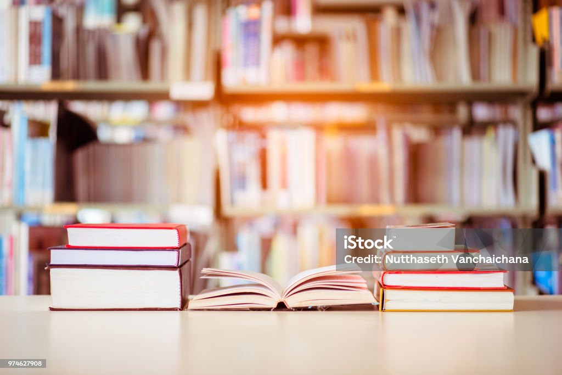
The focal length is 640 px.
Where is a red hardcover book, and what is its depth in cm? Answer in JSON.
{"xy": [443, 280], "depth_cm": 101.0}
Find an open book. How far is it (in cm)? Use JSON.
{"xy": [290, 296], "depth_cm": 103.1}
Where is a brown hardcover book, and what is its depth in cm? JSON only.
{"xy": [119, 287], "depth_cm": 102.5}
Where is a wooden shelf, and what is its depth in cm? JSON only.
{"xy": [384, 211], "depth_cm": 178.8}
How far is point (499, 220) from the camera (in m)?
2.02
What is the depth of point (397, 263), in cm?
101.4
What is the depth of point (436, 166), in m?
1.84
